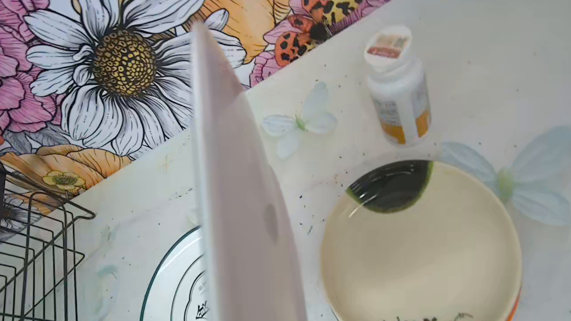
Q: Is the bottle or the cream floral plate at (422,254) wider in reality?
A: cream floral plate
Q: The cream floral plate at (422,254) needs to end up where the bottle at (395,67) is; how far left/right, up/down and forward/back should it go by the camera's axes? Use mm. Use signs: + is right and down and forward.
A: [-25, -141, -9]
